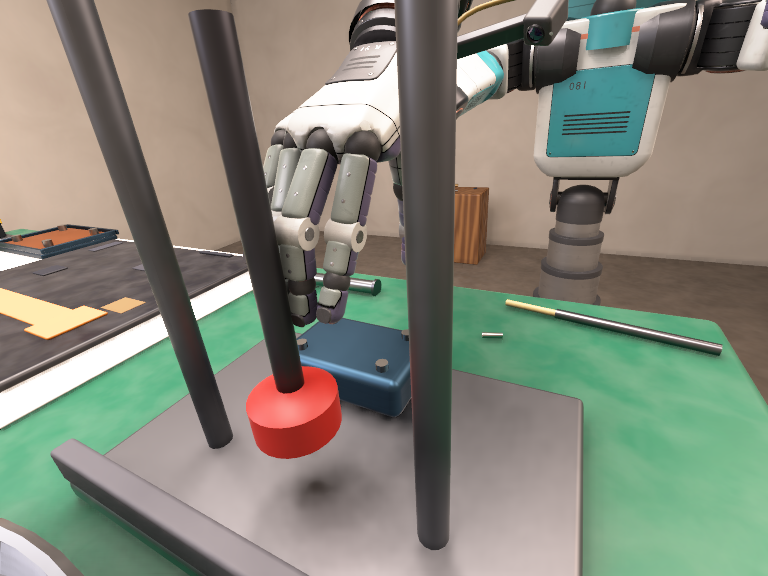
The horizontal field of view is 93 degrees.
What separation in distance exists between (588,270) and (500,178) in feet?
6.803

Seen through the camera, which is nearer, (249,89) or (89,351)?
(89,351)

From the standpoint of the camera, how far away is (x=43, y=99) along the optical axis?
2160 millimetres

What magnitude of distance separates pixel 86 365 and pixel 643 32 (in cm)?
96.4

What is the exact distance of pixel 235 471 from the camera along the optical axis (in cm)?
25.0

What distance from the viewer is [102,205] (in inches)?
98.62

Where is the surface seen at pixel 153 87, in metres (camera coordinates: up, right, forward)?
(1.486, -1.708, 2.698)

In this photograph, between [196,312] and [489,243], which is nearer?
[196,312]

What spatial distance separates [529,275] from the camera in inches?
93.96

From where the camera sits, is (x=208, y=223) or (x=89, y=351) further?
(x=208, y=223)

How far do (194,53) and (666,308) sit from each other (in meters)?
3.757

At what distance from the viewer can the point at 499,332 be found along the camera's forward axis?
42.0 centimetres

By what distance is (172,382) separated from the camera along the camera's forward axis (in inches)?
14.74

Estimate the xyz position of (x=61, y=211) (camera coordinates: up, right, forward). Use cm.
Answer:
(48.5, -204.4, 230.7)

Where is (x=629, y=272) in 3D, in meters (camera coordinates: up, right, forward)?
(0.099, 1.570, 2.328)

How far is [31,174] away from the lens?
2157mm

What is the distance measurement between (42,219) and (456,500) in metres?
2.982

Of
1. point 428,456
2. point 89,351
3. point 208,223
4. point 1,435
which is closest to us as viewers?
point 428,456

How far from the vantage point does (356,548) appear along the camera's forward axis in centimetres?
20.0

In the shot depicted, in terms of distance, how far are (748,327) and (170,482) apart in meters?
2.339

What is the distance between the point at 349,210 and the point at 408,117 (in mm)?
68

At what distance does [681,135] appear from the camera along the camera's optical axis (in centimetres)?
220.8

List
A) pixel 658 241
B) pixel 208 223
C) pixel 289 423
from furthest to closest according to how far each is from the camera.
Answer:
pixel 208 223 > pixel 658 241 > pixel 289 423
